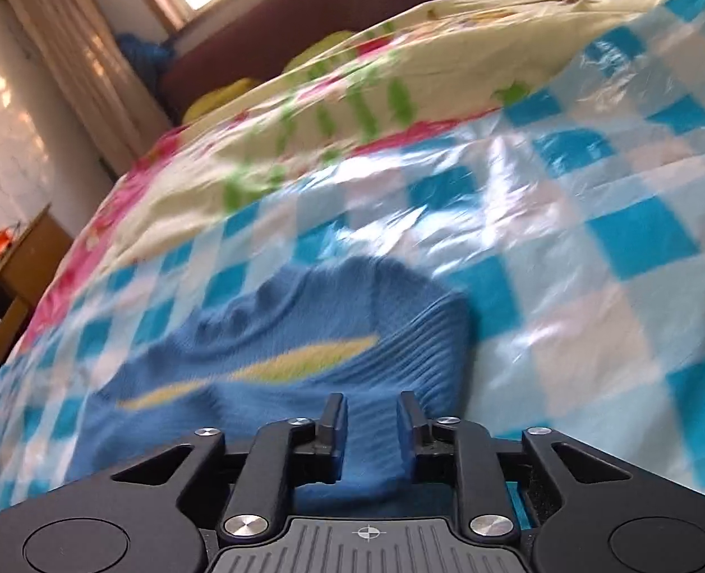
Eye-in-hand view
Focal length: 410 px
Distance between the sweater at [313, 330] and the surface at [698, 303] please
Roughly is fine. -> 228 millimetres
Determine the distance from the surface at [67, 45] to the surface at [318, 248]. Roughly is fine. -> 2400 millimetres
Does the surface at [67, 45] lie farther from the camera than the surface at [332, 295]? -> yes
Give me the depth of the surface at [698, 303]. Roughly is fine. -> 151 millimetres
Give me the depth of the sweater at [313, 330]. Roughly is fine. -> 274 millimetres
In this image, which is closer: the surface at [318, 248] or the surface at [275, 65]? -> the surface at [318, 248]
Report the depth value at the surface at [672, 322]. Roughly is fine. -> 154 millimetres
